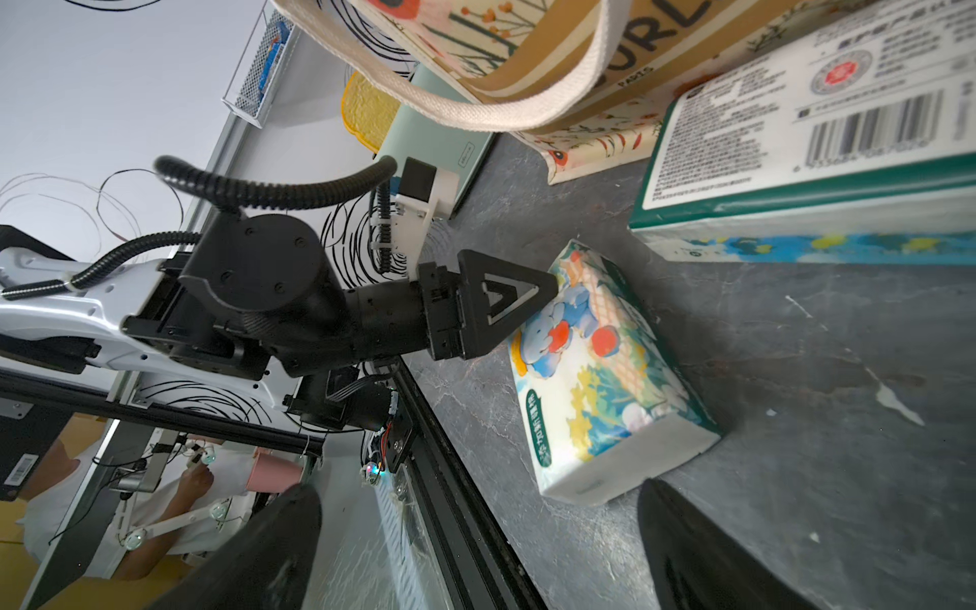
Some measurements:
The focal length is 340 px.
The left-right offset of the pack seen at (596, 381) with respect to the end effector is 6.3cm to the right.
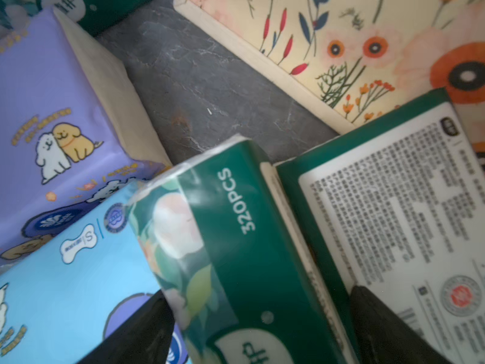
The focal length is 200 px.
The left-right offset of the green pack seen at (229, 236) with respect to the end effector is 1.2cm to the left.
